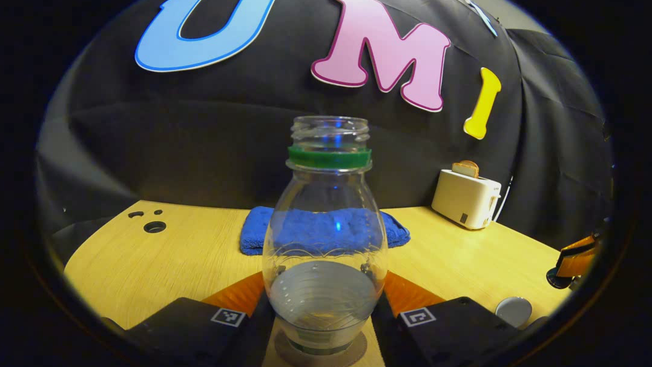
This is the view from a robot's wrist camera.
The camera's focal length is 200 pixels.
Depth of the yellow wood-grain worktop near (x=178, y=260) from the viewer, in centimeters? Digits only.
20.8
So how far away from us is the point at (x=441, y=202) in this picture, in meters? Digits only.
0.507
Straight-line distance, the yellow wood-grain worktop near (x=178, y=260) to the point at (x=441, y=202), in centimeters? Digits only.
64.5
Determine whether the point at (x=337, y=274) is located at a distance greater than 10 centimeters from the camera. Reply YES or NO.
NO
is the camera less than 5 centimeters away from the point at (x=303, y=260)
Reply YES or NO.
NO
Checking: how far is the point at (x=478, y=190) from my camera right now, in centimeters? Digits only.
37.8
